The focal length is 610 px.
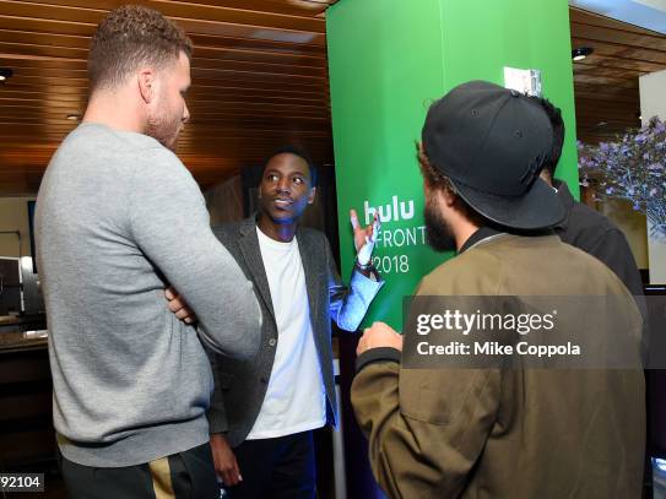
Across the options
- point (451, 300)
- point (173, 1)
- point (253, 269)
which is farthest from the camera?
point (173, 1)

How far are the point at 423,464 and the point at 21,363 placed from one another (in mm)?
4607

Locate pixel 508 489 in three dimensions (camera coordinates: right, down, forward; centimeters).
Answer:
(29, 40, 102)

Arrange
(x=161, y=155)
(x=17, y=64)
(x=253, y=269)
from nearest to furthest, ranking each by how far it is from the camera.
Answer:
(x=161, y=155), (x=253, y=269), (x=17, y=64)

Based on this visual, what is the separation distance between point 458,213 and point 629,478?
58cm

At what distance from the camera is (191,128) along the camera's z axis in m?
6.02

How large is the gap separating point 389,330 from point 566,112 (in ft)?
4.66

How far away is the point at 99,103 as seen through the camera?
1340mm

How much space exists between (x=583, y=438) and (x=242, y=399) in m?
1.38

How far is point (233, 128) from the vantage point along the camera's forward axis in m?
6.04

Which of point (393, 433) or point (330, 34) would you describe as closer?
point (393, 433)

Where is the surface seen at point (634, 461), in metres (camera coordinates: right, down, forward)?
(0.56, 0.40, 1.14)

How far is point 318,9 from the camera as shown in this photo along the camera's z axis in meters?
2.89

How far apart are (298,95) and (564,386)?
4.22m

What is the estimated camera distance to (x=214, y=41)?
11.4 feet

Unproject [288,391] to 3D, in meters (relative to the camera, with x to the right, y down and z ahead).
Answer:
(-0.16, 0.52, 2.25)

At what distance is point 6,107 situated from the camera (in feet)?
15.9

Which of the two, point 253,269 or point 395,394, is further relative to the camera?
point 253,269

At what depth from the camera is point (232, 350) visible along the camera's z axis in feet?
4.22

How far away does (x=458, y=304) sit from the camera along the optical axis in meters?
1.01

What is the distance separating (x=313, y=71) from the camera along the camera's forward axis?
430 cm

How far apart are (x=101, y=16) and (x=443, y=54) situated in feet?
6.02

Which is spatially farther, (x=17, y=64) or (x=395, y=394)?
(x=17, y=64)
